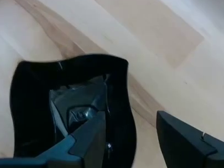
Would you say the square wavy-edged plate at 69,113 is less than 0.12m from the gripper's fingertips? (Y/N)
Y.
